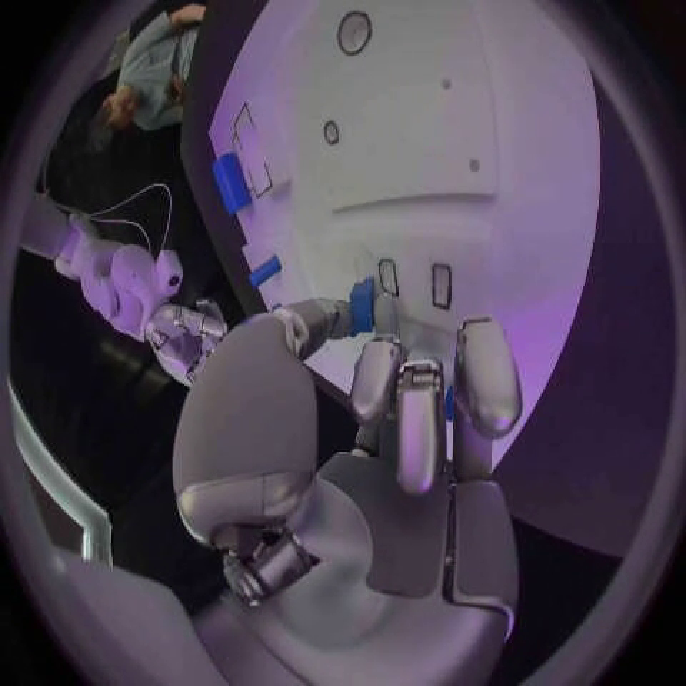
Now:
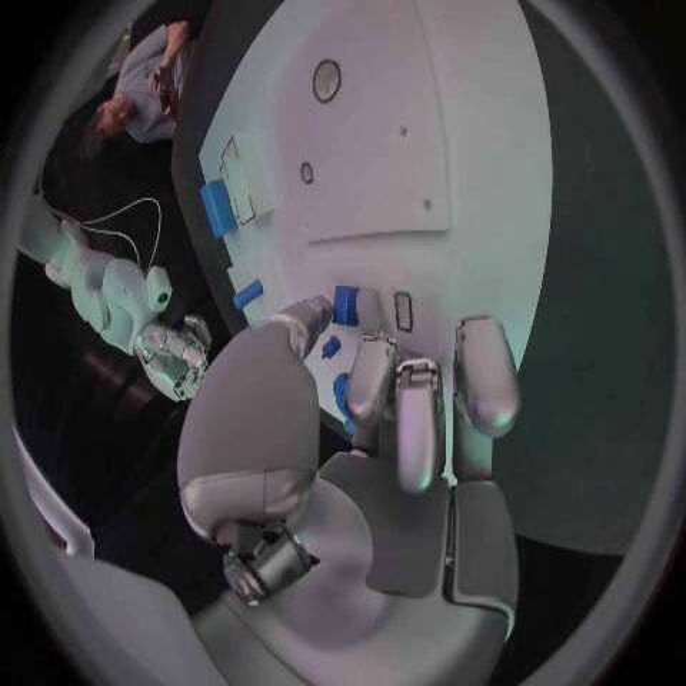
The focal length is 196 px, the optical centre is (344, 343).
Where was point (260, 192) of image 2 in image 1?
[277, 159]
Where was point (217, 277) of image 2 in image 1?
[231, 257]
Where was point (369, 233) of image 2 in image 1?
[405, 197]
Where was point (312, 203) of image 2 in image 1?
[337, 166]
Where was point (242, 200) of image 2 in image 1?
[257, 171]
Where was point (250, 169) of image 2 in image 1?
[266, 135]
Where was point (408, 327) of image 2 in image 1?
[445, 304]
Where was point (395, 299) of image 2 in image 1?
[432, 271]
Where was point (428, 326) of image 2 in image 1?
[468, 303]
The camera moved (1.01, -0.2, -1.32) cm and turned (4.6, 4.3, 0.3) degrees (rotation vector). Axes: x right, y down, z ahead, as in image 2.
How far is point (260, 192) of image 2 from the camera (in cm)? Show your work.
Match in image 1: (277, 159)
Lens distortion: too large to triangulate
Depth ≈ 15.0 cm
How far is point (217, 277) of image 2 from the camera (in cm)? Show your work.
Match in image 1: (231, 257)
Lens distortion: too large to triangulate
Depth ≈ 38.6 cm
